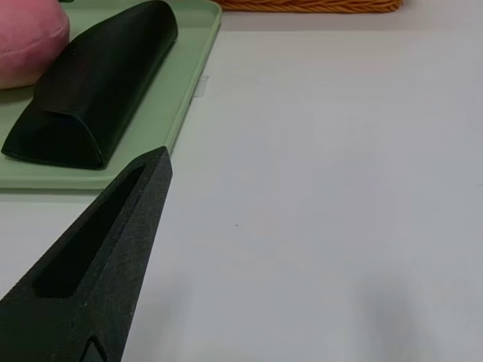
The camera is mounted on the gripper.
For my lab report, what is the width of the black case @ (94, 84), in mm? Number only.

67

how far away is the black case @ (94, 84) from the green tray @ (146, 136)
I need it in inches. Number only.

1.7

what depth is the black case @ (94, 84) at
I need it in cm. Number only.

27.8

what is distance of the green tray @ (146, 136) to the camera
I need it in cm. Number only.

29.6

